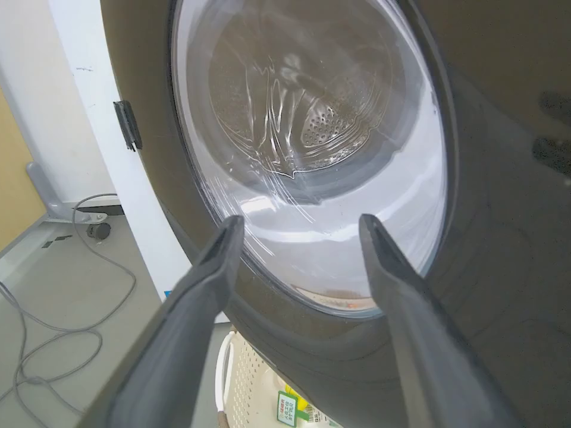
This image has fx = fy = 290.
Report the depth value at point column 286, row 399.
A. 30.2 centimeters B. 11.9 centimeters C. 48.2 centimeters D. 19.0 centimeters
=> C. 48.2 centimeters
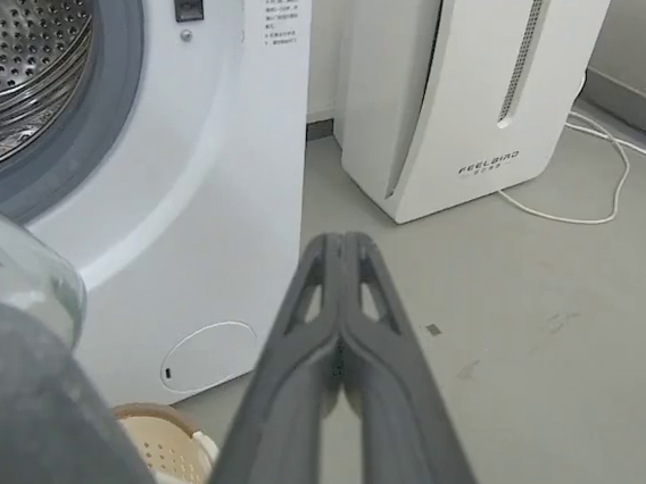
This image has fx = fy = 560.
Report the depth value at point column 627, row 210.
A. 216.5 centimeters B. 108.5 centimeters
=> B. 108.5 centimeters
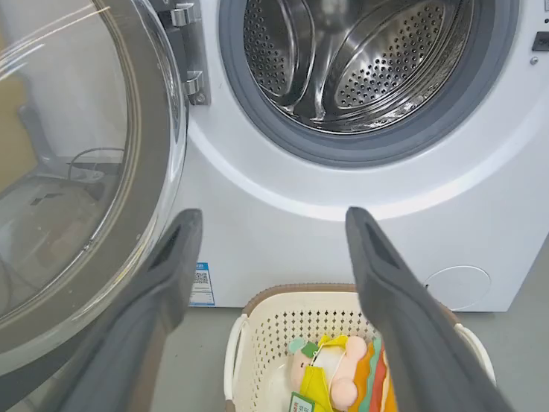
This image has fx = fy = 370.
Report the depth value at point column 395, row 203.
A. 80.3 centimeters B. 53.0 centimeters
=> B. 53.0 centimeters
